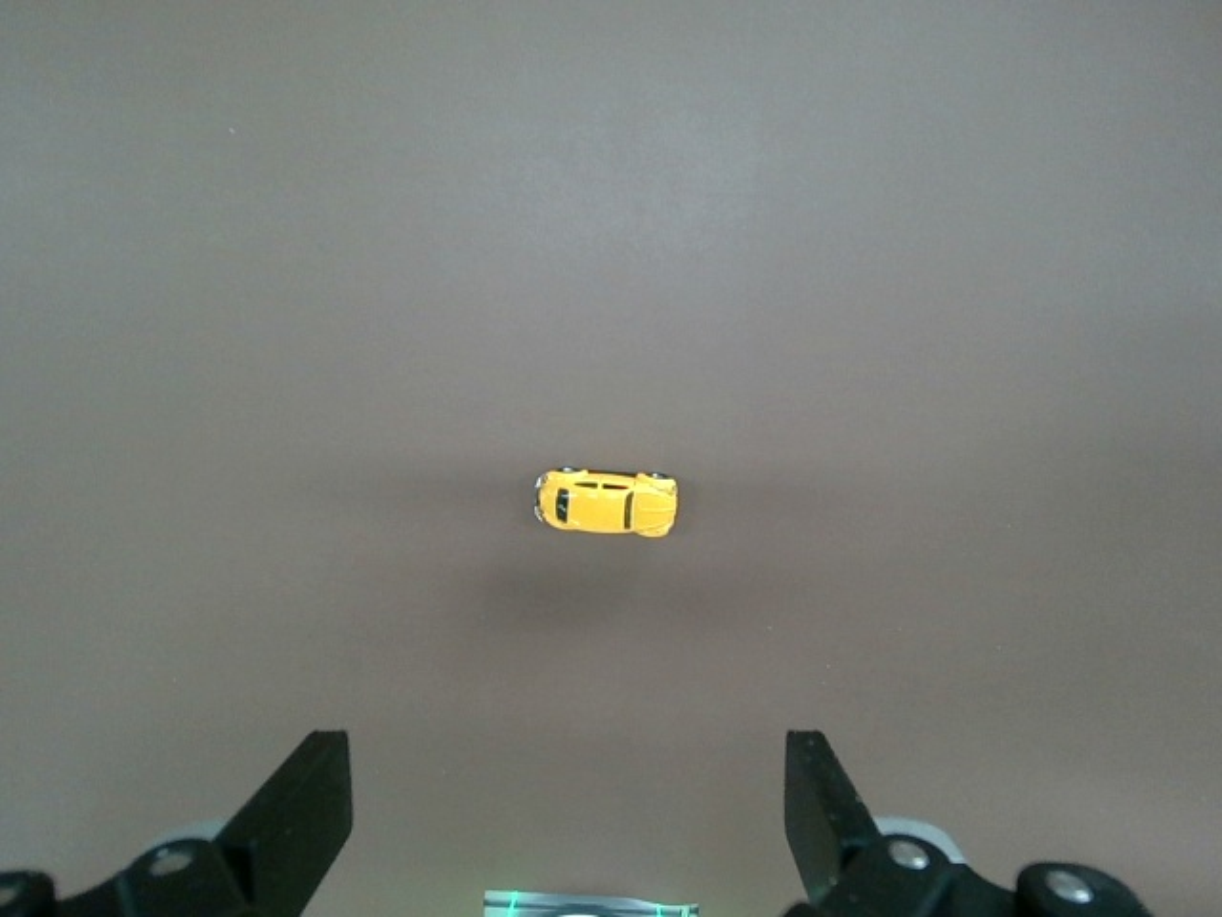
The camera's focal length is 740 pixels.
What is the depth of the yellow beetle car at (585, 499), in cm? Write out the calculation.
Real span ≈ 11.0 cm
Opposite edges: (534, 496), (677, 507)
Span in pixels = √((677 - 534)² + (507 - 496)²) = 143 px
Distance from the camera = focal length · real span / span in pixels = 740 · 11.0 / 143 = 56.9 cm
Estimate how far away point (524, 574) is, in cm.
60.4
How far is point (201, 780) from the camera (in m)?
0.648
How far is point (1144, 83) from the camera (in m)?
0.518
